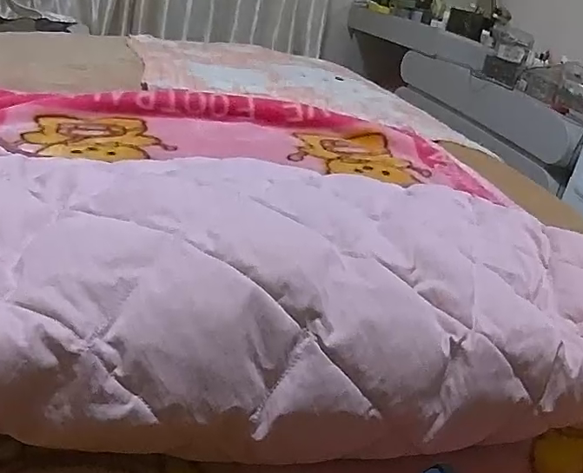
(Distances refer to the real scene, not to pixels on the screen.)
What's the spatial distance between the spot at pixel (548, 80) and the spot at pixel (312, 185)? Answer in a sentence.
The direct distance between the spot at pixel (548, 80) and the spot at pixel (312, 185) works out to 2.07 m.
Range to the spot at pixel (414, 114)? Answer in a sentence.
The camera sees the spot at pixel (414, 114) at a depth of 1.32 m.
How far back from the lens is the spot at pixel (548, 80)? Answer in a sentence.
In this image, the depth of the spot at pixel (548, 80) is roughly 2.01 m.
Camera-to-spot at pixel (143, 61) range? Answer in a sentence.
The spot at pixel (143, 61) sits 1.30 m from the camera.
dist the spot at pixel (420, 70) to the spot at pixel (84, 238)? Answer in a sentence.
A string stretched from the spot at pixel (420, 70) to the spot at pixel (84, 238) would measure 2.45 m.
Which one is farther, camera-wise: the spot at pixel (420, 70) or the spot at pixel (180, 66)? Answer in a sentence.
Out of the spot at pixel (420, 70) and the spot at pixel (180, 66), the one further from the camera is the spot at pixel (420, 70).
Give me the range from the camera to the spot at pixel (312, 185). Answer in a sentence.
Along the camera's viewing axis, the spot at pixel (312, 185) is 0.37 m out.
